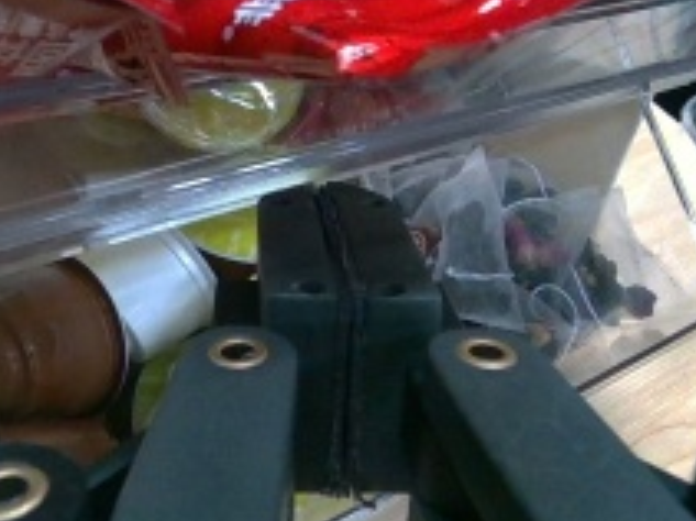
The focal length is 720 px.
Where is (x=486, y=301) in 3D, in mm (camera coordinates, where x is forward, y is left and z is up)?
(245, -45, -14)

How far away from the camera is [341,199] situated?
11.9 cm

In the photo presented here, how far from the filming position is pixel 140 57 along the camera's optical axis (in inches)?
2.53

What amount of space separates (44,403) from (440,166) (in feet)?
0.522

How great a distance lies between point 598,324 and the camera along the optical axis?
10.66 inches

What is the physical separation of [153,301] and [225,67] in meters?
0.143

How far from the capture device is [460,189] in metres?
0.263

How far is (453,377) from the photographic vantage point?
0.244 feet

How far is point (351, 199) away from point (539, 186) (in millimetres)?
192

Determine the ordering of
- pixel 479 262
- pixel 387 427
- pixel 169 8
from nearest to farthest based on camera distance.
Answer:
pixel 169 8
pixel 387 427
pixel 479 262

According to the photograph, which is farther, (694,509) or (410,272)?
(410,272)

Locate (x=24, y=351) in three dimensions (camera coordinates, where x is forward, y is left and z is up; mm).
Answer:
(176, 83, -23)

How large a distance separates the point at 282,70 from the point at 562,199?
0.245 m

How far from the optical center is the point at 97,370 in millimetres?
189

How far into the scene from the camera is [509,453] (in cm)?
6.4

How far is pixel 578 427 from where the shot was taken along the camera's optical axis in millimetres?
67

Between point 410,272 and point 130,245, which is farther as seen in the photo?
point 130,245

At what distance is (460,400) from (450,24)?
1.37 inches

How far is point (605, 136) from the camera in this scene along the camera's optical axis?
0.951 ft

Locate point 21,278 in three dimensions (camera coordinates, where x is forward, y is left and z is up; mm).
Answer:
(186, 88, -5)

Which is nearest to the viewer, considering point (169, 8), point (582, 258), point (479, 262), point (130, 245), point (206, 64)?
point (169, 8)

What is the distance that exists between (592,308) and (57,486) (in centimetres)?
24.5

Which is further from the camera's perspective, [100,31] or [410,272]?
[410,272]
